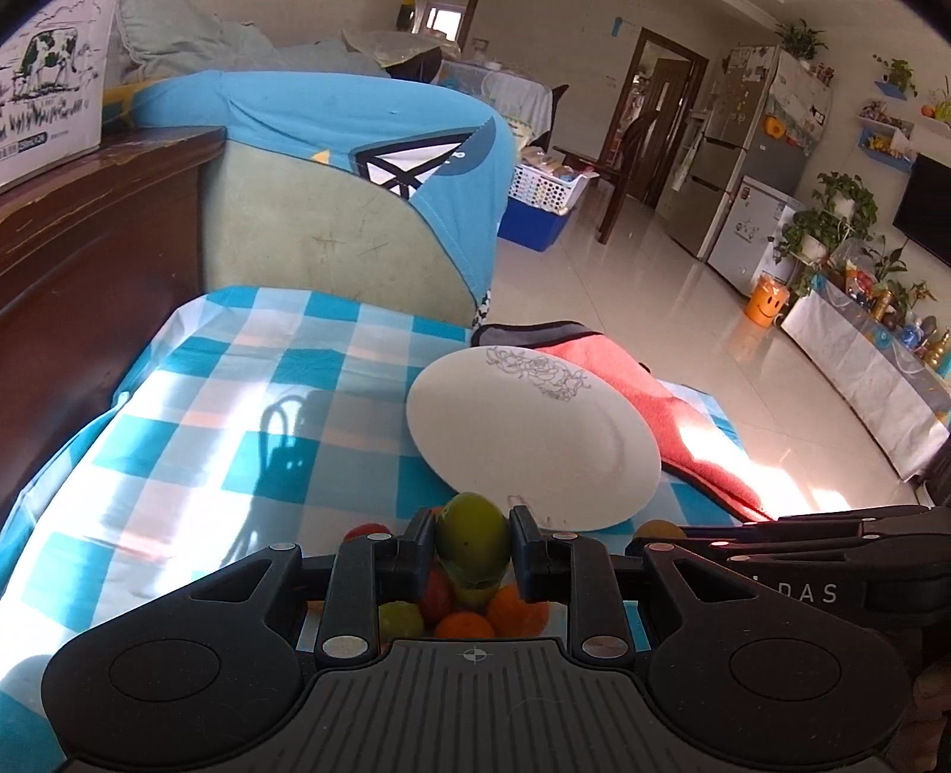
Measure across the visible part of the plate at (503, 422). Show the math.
True size ≈ 20.3 cm
Edges: (415, 381), (654, 492)
Apparent size = √((654 - 415)² + (492 - 381)²) = 264 px
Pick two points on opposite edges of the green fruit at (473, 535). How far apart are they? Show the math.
True size ≈ 3.1 cm
Edges: (473, 493), (473, 588)
Apparent size = 588 - 493 = 95 px
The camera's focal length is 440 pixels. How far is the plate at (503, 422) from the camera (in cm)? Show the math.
Depth = focal length · true size / apparent size = 440 · 20.3 / 264 = 33.8 cm
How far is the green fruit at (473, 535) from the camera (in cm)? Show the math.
Depth = focal length · true size / apparent size = 440 · 3.1 / 95 = 14.4 cm
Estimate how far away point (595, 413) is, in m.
0.381
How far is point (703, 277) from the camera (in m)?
2.396
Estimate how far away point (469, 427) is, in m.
0.334
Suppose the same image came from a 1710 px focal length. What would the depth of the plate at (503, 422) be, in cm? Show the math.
Depth = focal length · true size / apparent size = 1710 · 20.3 / 264 = 131.5 cm
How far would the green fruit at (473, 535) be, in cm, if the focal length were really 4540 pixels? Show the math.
Depth = focal length · true size / apparent size = 4540 · 3.1 / 95 = 148.1 cm
